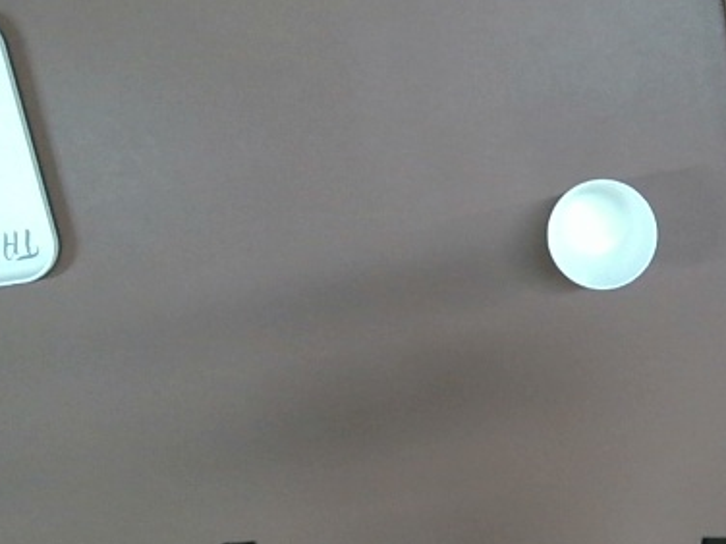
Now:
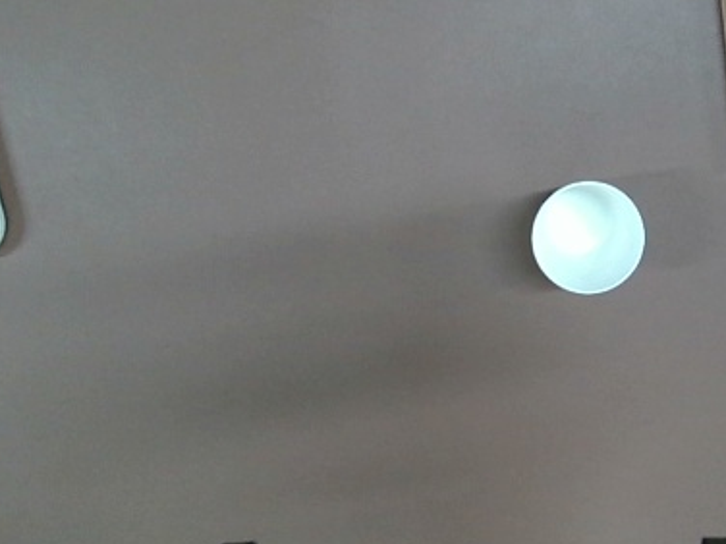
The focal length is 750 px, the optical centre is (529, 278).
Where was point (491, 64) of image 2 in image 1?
[505, 74]
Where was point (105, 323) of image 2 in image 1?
[150, 336]
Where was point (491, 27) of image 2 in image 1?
[504, 39]
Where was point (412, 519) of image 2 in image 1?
[445, 521]
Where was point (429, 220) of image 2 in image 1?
[451, 227]
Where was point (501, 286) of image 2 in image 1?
[523, 288]
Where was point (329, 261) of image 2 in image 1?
[357, 269]
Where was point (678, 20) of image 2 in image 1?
[684, 22]
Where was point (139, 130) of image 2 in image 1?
[178, 152]
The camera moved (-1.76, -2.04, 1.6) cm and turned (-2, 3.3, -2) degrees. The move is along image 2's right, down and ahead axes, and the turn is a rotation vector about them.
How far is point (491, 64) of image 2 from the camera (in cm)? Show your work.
Same point in image 1: (505, 74)
Lens distortion: small
Without the rotation = (505, 74) rotated by (2, -3.3, 2) degrees = (469, 43)
Parallax in x = 469 - 491 = -22 px
Pixels from centre = 469 - 529 = -60 px
Depth = (focal length * move right - pixels from centre * move ahead) / parallax = (750 * (-1.76) - (-60) * 1.6) / (-22) = (-1320 - (-96)) / (-22) = -1224 / (-22) = 55.6 cm
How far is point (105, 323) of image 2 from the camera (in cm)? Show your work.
Same point in image 1: (150, 336)
Lens distortion: small
Without the rotation = (150, 336) rotated by (2, -3.3, 2) degrees = (93, 297)
Parallax in y = 297 - 323 = -26 px
Pixels from centre = 297 - 278 = 19 px
Depth = (focal length * move down - pixels from centre * move ahead) / parallax = (750 * (-2.04) - 19 * 1.6) / (-26) = (-1530 - 30.4) / (-26) = -1560.4 / (-26) = 60.0 cm
